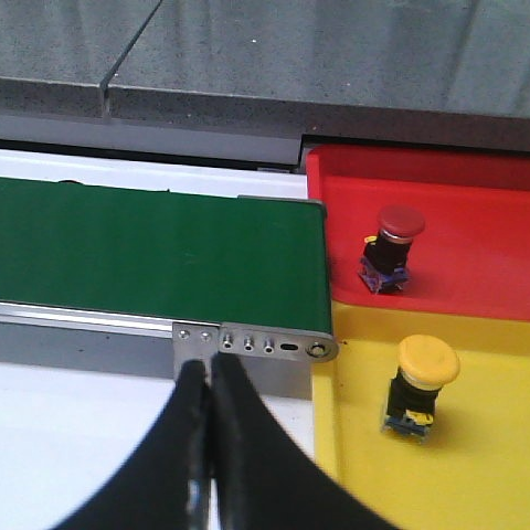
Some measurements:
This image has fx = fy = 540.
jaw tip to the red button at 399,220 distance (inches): 14.5
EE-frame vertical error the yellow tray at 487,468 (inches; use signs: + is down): +7.6
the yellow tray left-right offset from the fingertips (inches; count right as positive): +7.3
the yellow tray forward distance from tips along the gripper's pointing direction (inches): 7.7
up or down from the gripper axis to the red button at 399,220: down
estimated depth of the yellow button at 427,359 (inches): 13.5
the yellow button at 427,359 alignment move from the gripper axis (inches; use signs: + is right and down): [+5.3, +4.4]
